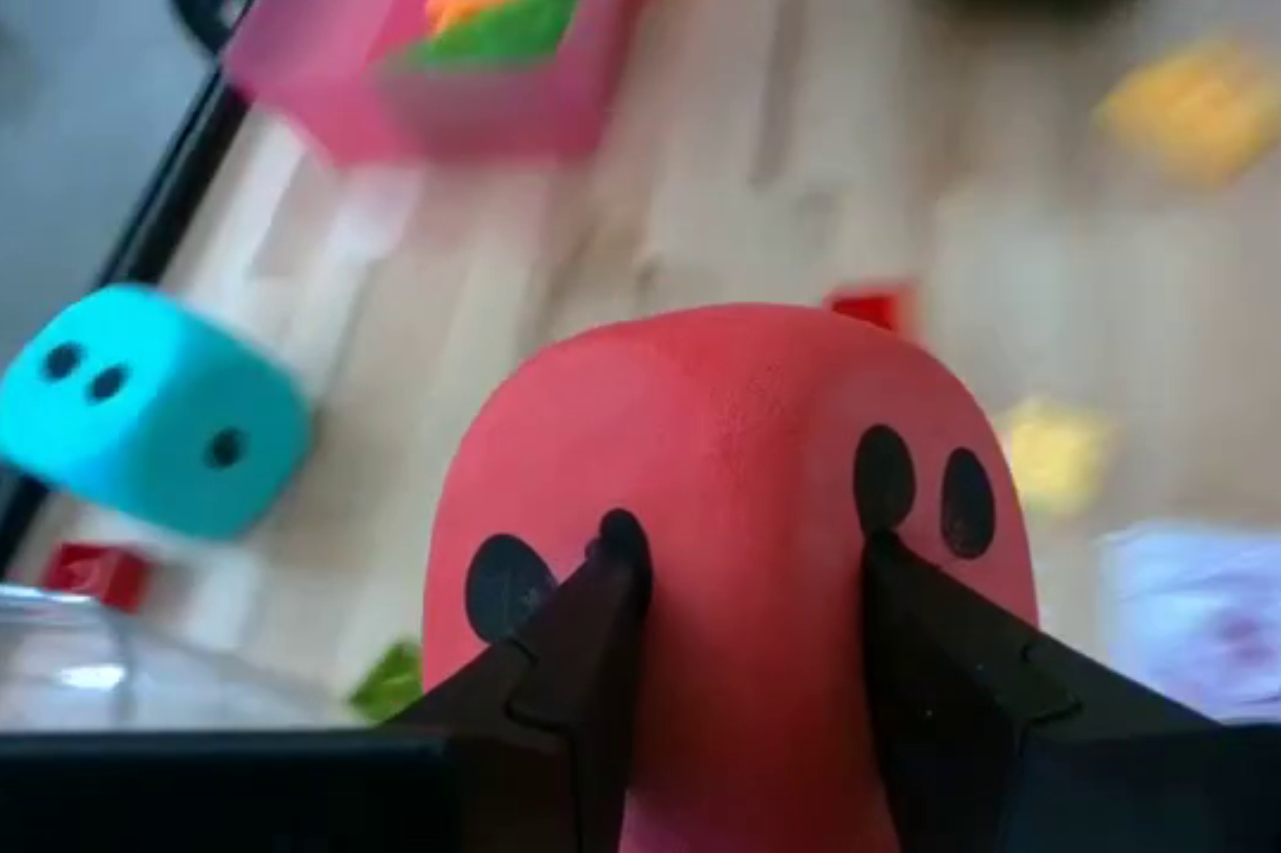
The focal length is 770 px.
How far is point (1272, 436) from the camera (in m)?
0.272
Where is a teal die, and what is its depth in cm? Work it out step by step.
Pixel: (150, 409)
Edges: (105, 506), (205, 317)
Size in the image = sqrt((205 - 105)**2 + (506 - 317)**2) = 214 px
Real size ~ 7.9 cm
Distance = focal length * real size / size in the image = 770 * 7.9 / 214 = 28.4 cm
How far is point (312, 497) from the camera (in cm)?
34.2
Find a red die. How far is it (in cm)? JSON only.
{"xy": [730, 507], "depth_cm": 9.3}
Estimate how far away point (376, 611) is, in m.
0.313
